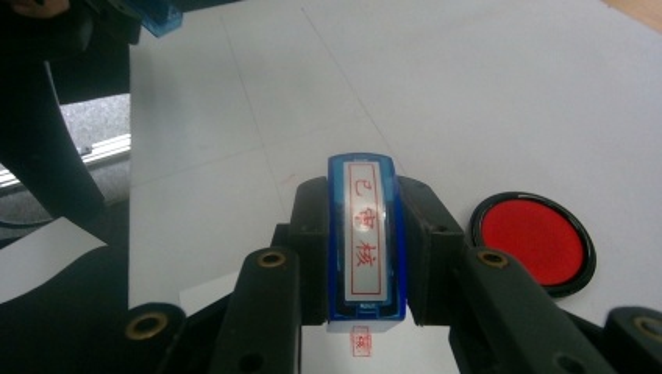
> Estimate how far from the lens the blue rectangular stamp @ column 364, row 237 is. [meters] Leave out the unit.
0.087
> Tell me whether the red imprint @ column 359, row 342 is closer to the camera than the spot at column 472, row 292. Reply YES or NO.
NO
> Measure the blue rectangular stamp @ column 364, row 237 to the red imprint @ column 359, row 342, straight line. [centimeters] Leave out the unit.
12.3
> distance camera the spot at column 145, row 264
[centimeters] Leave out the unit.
22.3
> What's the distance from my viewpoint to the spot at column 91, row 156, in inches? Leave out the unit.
47.8
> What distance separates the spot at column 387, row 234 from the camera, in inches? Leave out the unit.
3.5
